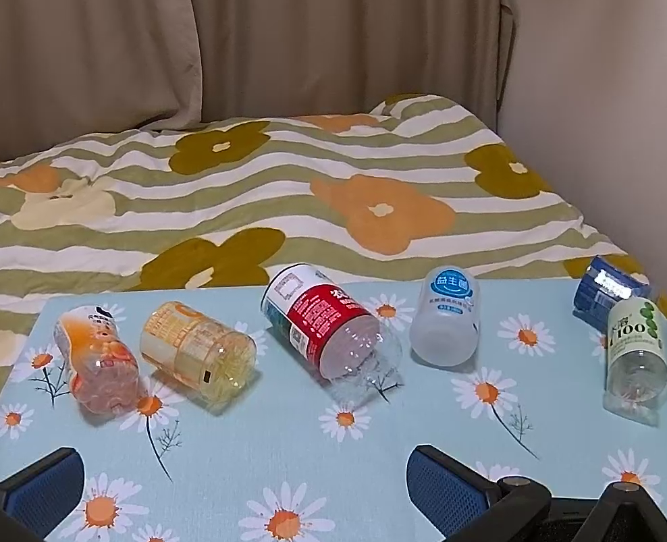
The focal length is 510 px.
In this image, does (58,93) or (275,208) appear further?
(58,93)

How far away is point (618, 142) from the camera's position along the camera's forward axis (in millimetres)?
933

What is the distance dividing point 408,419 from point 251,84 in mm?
1232

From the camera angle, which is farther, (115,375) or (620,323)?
(620,323)

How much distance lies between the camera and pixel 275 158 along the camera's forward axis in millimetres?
1044

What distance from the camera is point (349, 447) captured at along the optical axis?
35.4 cm

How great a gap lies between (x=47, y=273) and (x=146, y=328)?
1.919ft

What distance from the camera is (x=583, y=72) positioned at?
0.998 m

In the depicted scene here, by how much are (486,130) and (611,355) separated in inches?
36.45

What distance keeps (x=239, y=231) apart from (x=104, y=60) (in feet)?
2.531

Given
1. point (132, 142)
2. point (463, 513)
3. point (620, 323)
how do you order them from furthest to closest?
1. point (132, 142)
2. point (620, 323)
3. point (463, 513)

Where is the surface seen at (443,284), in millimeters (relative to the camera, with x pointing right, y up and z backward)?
(92, -10, -413)

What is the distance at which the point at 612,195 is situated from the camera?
38.72 inches

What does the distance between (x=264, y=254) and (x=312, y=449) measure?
47.4 cm

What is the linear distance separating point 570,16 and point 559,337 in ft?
3.015

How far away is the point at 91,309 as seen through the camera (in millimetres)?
391

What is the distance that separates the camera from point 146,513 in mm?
299

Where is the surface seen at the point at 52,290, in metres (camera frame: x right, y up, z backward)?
(-0.492, -0.025, -0.792)

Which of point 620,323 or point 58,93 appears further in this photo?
point 58,93

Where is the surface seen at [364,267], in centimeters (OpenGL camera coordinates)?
(4.9, 0.6, -79.2)

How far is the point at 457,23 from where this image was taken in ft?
4.277

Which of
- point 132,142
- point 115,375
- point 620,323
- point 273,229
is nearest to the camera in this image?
point 115,375

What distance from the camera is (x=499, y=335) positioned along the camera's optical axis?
1.514ft
